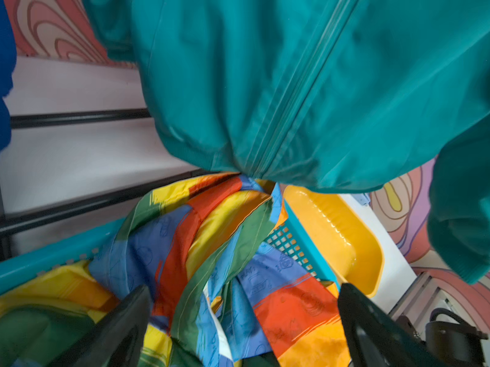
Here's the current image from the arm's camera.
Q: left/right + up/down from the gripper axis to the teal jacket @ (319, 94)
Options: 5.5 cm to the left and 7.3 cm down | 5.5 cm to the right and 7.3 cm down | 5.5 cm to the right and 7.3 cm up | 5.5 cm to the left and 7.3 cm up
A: 5.5 cm to the right and 7.3 cm up
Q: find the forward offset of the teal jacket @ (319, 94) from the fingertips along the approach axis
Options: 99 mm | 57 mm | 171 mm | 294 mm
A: 99 mm
